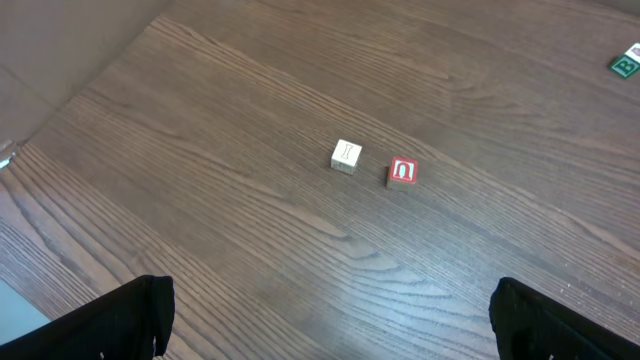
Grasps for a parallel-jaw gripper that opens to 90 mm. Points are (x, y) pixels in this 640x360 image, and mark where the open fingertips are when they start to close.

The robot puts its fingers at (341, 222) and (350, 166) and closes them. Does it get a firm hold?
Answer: No

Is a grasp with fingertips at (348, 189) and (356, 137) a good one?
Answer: Yes

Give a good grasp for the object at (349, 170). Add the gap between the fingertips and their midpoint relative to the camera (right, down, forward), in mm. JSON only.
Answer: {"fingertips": [[327, 154], [364, 167]], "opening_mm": 51, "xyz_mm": [32, -25, 421]}

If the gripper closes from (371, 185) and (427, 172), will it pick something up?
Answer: Yes

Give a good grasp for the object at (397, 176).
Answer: [[378, 175], [421, 180]]

